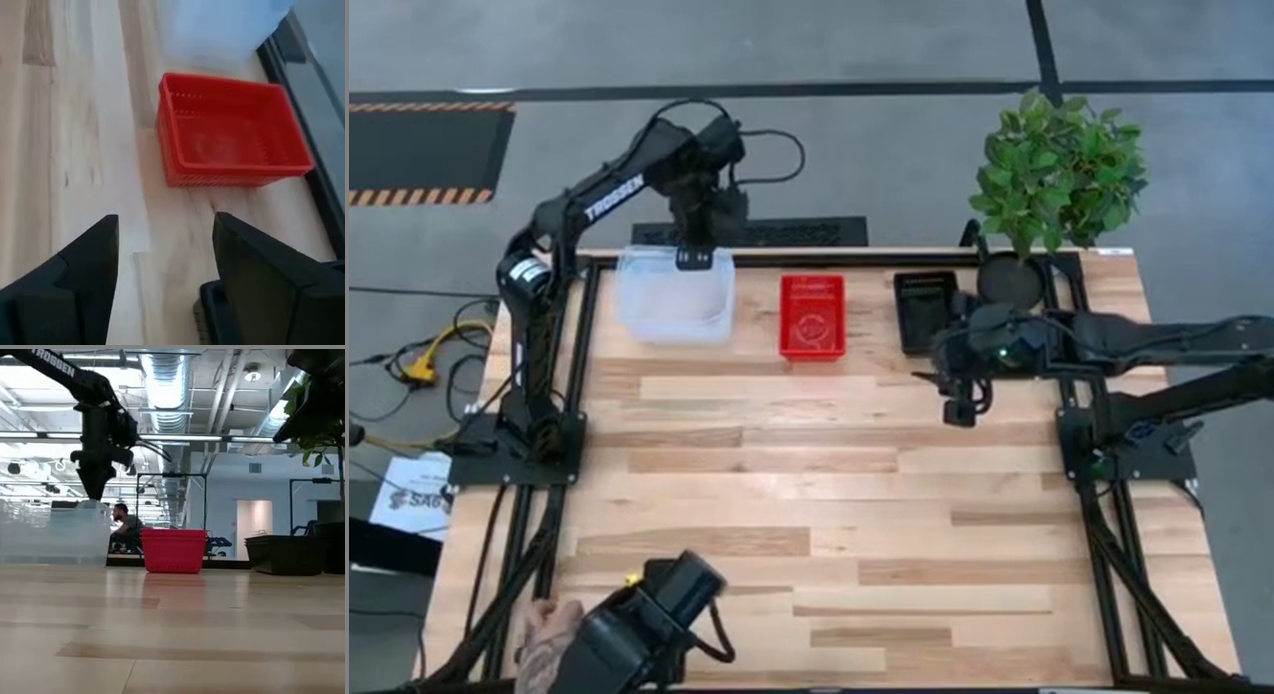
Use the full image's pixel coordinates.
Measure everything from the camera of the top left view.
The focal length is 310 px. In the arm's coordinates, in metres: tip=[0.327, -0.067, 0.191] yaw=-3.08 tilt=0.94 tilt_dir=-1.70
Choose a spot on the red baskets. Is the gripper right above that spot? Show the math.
Red baskets: at (228, 128)
Where the gripper would land: (93, 312)
Gap right in the picture ≈ 0.153 m
Gap up in the picture ≈ 0.220 m
Picture right, in the arm's axes = (cos(yaw), sin(yaw)) = (cos(-3.08), sin(-3.08)) = (-0.998, -0.062)
Picture up, in the arm's axes = (-sin(yaw), cos(yaw)) = (0.062, -0.998)
Move = gap right × picture right + gap up × picture up = 0.153 × (-0.998, -0.062) + 0.220 × (0.062, -0.998) = (-0.139, -0.229) m
Target = tip + move = (0.327, -0.067) + (-0.139, -0.229) = (0.188, -0.296) m
Distance to move = √((-0.139)² + (-0.229)²) = 0.268 m
Lined up (within 0.02 m)? 0.268 ≥ 0.02, so no
